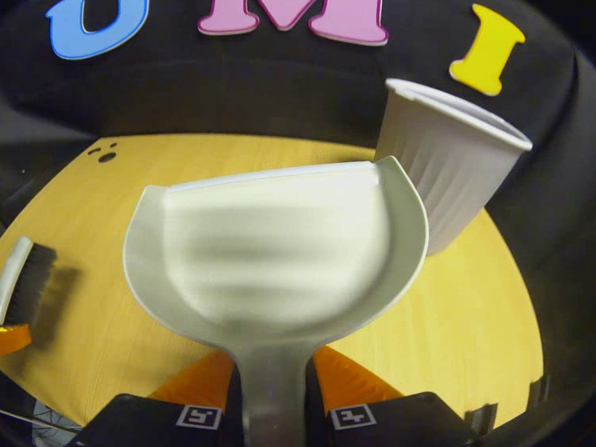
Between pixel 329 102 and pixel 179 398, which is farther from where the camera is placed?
pixel 329 102

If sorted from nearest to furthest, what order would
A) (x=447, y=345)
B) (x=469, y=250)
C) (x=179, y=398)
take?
(x=179, y=398) < (x=447, y=345) < (x=469, y=250)

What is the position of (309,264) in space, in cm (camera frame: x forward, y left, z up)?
(15.2, -0.7, -2.8)

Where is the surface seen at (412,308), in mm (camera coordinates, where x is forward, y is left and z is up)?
(298, -155, -125)

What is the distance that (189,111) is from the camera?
46.1cm

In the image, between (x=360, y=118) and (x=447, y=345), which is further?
(x=360, y=118)

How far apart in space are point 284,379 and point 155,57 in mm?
563

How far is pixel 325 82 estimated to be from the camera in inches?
15.60

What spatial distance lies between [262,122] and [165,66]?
247 millimetres

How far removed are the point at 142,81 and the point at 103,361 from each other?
56.3 centimetres

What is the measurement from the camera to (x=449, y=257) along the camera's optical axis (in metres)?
0.365

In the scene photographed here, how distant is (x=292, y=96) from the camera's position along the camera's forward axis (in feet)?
1.415

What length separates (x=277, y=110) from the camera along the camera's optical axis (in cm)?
46.3

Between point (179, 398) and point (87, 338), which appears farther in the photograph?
point (87, 338)

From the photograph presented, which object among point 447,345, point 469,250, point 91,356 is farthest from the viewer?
point 469,250

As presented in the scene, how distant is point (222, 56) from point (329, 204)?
1.305 feet

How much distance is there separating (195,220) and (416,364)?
11.92 inches

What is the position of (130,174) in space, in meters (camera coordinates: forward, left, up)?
(0.418, 0.329, 0.114)

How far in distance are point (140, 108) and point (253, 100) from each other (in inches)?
10.42

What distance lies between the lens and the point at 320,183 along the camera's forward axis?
0.552 feet

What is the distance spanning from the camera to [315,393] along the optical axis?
0.076 meters

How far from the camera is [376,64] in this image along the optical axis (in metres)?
0.347

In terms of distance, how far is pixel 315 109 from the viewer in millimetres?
455
